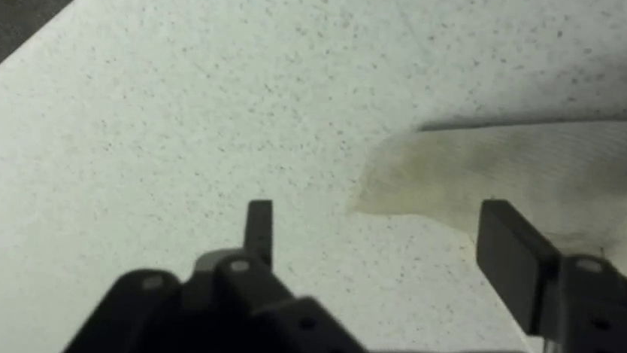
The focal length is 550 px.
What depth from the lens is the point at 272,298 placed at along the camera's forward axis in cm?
11.1

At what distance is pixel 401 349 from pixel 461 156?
0.14 meters

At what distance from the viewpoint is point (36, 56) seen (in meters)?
0.29

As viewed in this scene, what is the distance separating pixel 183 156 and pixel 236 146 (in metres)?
0.04

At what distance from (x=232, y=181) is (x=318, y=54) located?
92mm

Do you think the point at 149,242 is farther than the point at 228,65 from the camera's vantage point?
Yes

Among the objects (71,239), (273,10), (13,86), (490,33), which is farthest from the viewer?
(71,239)

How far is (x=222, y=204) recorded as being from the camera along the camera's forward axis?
0.987 ft

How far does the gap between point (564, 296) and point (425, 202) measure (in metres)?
0.13

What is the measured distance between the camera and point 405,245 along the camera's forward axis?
0.880 ft

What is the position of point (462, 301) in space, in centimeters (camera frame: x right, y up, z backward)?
(7.1, -6.0, -27.5)

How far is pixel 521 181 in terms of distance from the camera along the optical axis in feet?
0.69

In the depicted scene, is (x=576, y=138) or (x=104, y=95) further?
(x=104, y=95)

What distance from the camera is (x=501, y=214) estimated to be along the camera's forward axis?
15.9 cm

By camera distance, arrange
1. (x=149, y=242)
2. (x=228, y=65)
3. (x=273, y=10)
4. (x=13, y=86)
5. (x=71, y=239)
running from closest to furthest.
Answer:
(x=273, y=10) < (x=228, y=65) < (x=13, y=86) < (x=149, y=242) < (x=71, y=239)

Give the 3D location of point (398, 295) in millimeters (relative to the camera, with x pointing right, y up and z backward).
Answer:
(43, -61, -290)

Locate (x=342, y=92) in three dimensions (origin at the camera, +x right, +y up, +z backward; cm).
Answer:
(1.2, 3.5, -23.1)

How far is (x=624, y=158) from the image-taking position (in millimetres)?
191

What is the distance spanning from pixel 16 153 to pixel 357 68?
24.8 centimetres

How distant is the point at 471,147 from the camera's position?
218mm

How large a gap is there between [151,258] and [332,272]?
0.428 ft

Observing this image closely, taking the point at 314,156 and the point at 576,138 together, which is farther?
the point at 314,156

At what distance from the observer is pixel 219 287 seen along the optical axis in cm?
11.6
